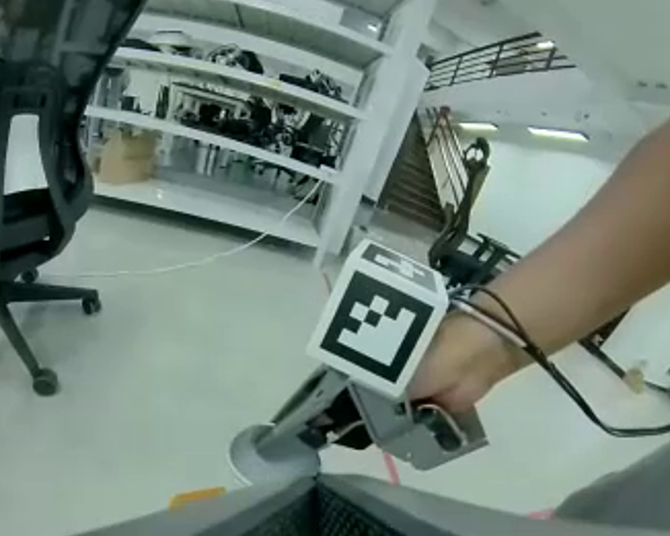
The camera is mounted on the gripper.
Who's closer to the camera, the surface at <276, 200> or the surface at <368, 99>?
The surface at <368, 99>.
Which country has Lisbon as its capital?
Lisbon is the capital of Portugal.
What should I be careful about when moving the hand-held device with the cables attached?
Avoid snagging or pulling the cables.
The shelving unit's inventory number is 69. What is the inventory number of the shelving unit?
The shelving unit's inventory number is 69.
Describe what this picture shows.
A person's hand holds a device topped with a black-and-white patterned cube in a bright room with office chairs, metal shelves and a staircase.
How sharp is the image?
It is somewhat soft and grainy, with little fine detail in the background.
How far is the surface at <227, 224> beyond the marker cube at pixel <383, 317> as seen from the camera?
Approximately 218 centimeters.
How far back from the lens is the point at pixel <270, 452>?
Approximately 22 centimeters.
